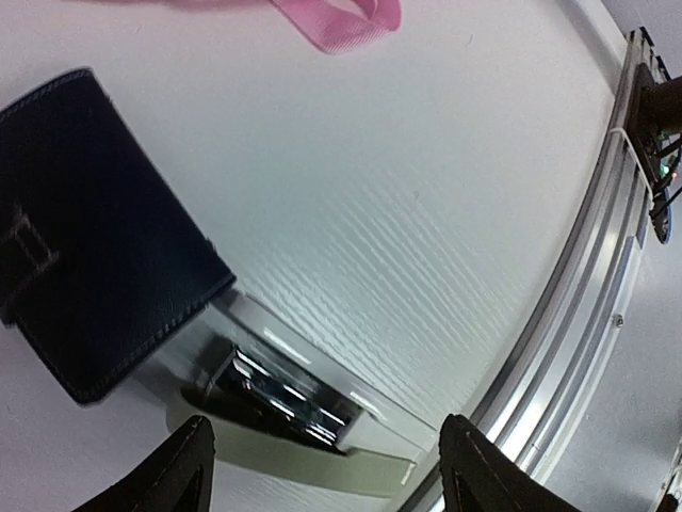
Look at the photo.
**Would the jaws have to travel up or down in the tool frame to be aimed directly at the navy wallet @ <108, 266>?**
Up

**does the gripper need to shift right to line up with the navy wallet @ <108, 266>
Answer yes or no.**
No

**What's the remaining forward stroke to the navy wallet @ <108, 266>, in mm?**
26 mm

